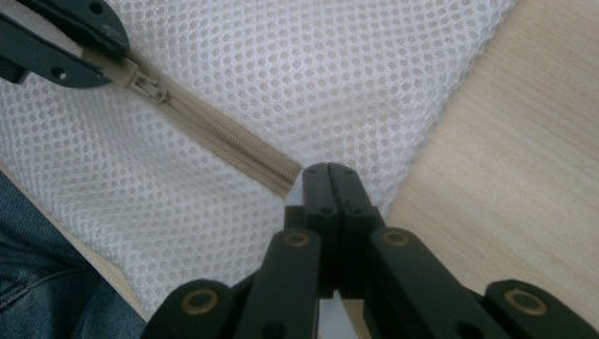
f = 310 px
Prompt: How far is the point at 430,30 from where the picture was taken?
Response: 11.1 centimetres

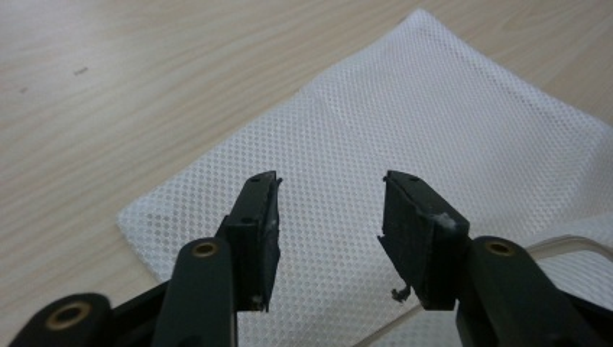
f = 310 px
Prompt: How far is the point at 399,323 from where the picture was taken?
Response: 16.2 centimetres

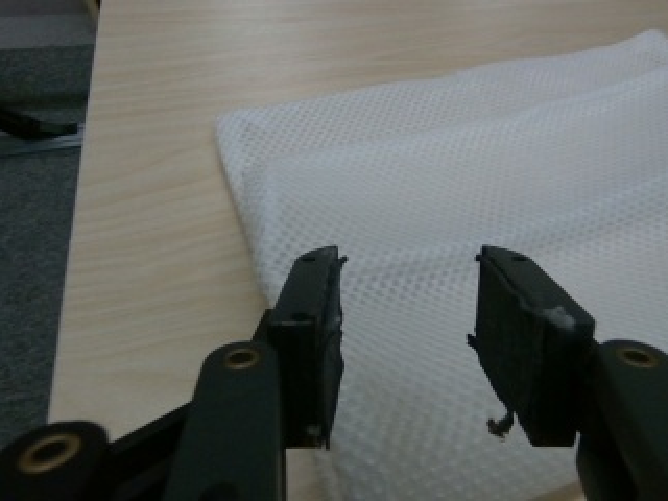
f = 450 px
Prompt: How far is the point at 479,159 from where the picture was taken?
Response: 22.2 centimetres

